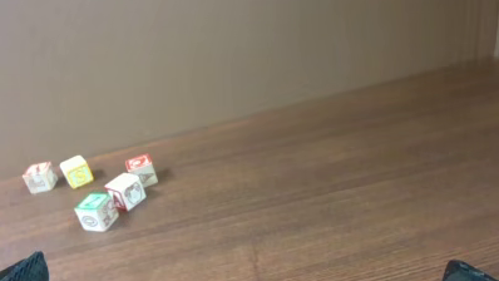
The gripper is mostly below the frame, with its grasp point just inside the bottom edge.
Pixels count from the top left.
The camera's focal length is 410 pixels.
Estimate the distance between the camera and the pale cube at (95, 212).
It's 43.0 cm away.

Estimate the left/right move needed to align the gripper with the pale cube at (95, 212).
16.0 cm to the left, approximately.

